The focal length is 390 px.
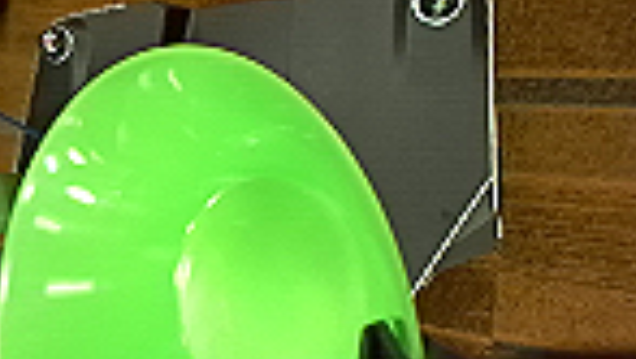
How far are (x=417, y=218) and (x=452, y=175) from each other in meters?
0.06

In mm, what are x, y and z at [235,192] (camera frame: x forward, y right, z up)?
(184, -38, -6)

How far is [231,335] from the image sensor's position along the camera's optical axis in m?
0.17

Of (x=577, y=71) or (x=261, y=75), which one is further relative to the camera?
(x=577, y=71)

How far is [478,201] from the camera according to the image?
1.239 ft

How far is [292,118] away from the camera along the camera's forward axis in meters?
0.14

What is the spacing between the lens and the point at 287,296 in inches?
6.57

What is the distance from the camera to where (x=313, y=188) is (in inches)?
6.33

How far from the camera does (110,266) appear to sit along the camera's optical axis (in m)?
0.18

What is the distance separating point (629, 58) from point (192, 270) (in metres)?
0.70

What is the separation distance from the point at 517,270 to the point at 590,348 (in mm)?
168

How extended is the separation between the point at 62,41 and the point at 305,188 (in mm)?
583

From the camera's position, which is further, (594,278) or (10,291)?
(594,278)

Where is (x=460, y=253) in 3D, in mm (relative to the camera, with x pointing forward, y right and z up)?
(414, 152, -79)

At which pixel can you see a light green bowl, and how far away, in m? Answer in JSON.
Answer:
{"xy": [188, 227], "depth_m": 0.187}

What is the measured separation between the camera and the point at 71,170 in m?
0.18

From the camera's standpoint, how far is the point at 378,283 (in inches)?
5.20

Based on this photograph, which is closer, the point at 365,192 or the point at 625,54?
the point at 365,192
